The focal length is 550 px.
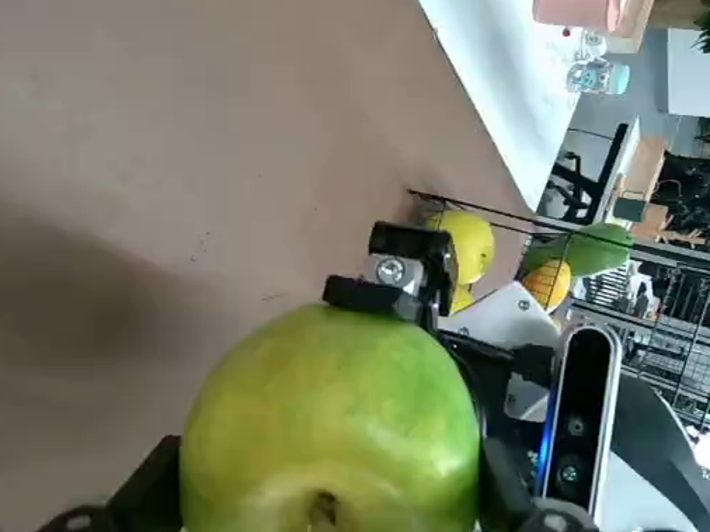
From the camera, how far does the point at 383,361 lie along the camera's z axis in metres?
0.129

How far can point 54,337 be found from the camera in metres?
0.419

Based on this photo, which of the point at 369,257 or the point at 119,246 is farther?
the point at 119,246

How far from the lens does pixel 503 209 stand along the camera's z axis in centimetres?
110.9

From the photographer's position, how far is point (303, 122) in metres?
0.580

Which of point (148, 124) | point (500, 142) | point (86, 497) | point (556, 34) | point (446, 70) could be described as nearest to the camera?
point (148, 124)

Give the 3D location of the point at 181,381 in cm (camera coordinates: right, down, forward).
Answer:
(-16.9, 11.2, 53.2)

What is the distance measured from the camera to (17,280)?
38.7 centimetres

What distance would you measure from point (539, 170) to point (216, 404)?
1212 mm

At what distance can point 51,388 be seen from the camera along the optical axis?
16.78 inches

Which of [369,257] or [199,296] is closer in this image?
[369,257]

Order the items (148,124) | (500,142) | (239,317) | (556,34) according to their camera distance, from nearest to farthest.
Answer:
(148,124)
(239,317)
(500,142)
(556,34)

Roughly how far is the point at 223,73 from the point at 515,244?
2.912 ft

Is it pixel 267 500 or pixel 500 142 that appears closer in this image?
pixel 267 500

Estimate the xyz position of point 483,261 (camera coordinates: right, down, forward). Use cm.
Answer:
(18.7, -0.6, 79.0)

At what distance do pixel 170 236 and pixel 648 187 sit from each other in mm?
1979

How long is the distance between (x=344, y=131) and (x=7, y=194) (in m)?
0.365

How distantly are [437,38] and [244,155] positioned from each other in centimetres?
37.6

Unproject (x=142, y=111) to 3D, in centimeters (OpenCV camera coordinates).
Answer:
(-16.7, -12.2, 43.2)

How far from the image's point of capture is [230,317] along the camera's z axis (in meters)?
0.564

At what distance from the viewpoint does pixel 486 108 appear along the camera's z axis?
928mm

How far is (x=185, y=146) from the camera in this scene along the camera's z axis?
0.472 metres

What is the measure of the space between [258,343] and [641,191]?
2153 mm
